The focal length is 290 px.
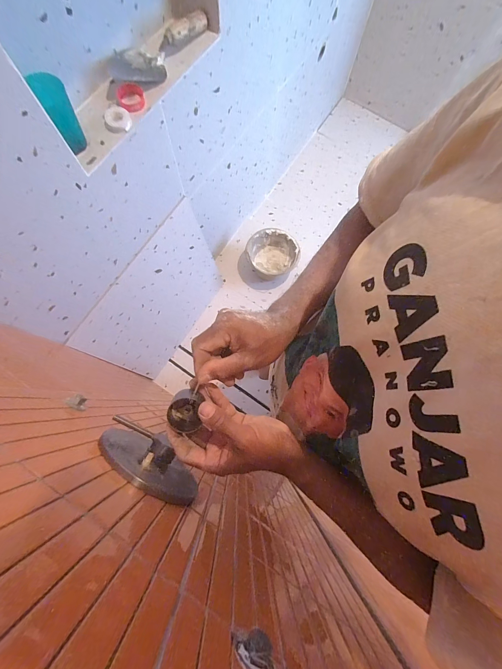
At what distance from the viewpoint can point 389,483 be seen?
0.229m

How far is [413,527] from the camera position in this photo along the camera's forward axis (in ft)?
0.715

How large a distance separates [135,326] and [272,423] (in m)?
0.824

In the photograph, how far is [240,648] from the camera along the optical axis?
21.6 cm

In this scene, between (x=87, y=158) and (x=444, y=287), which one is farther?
(x=87, y=158)

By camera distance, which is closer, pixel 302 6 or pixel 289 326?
pixel 289 326

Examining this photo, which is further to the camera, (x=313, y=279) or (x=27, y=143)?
(x=27, y=143)

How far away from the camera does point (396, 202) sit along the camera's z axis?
31.7cm

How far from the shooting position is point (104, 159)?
0.618 meters

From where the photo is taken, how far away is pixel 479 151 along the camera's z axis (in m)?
0.191

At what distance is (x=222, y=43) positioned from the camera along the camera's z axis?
28.12 inches

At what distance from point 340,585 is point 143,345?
3.078 feet

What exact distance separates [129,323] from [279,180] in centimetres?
122.2

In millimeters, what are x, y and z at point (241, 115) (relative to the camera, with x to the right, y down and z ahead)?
(-33, -725, 958)

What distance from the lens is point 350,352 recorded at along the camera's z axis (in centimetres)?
26.5

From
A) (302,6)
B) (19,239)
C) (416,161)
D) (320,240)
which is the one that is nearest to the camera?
(416,161)

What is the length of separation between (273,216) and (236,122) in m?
0.692

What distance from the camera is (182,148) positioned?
81.6 cm

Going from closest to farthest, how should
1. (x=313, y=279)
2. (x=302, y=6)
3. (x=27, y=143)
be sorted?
(x=313, y=279) < (x=27, y=143) < (x=302, y=6)

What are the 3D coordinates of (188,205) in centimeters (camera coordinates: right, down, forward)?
(-21.2, -43.5, 98.0)

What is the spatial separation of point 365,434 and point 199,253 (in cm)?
105.0

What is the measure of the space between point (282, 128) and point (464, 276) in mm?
1492

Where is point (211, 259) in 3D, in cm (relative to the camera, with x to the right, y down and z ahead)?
(-17.3, -32.7, 126.3)
